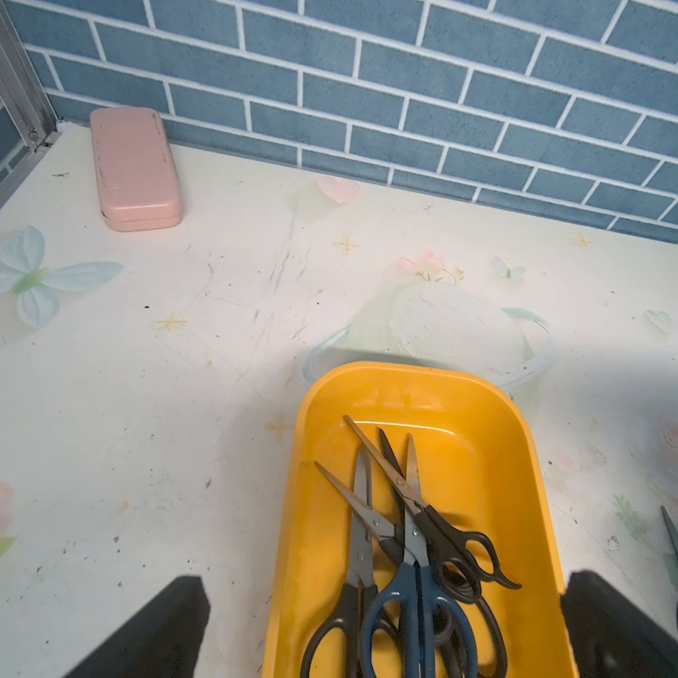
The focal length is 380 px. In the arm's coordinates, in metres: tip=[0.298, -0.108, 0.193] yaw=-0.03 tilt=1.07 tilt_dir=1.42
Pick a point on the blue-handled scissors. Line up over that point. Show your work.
Blue-handled scissors: pixel (413, 589)
Spot straight below the gripper: (322, 608)
Error right in the picture ≈ 0.052 m
Error up in the picture ≈ 0.009 m
Picture right, in the arm's axes = (cos(yaw), sin(yaw)) = (cos(-0.03), sin(-0.03)) = (1.000, -0.030)
Picture up, in the arm's axes = (-sin(yaw), cos(yaw)) = (0.030, 1.000)
Move = error right * picture right + error up * picture up = 0.052 * (1.000, -0.030) + 0.009 * (0.030, 1.000) = (0.052, 0.007) m
New position = tip + move = (0.298, -0.108) + (0.052, 0.007) = (0.350, -0.101) m
Length of the move = sqrt(0.052^2 + 0.007^2) = 0.052 m
Lined up before moving (within 0.02 m)? 0.052 >= 0.02, so no
